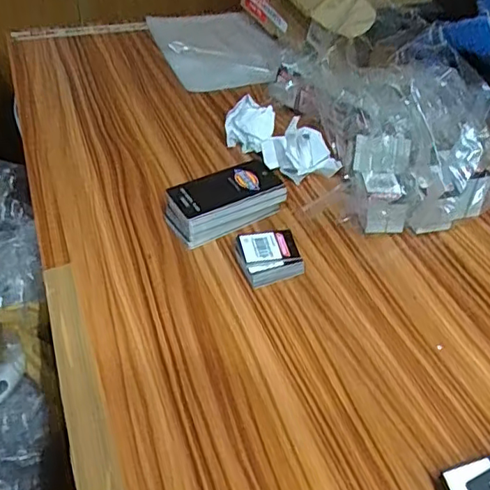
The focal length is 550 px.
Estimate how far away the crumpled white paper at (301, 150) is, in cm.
60.4
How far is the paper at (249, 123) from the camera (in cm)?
64.2
